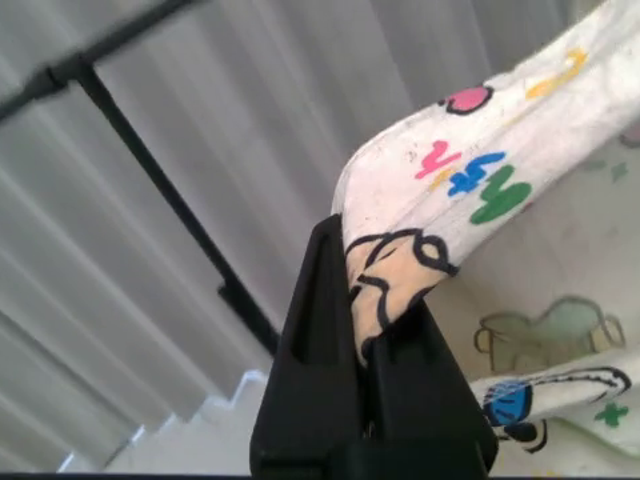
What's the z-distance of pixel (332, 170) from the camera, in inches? about 48.6in
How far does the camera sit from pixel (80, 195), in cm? about 119.6cm
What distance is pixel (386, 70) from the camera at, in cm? about 111.4cm
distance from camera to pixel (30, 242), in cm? about 122.6cm
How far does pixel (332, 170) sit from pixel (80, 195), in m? about 0.713m
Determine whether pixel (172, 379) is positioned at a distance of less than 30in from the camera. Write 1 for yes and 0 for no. 0
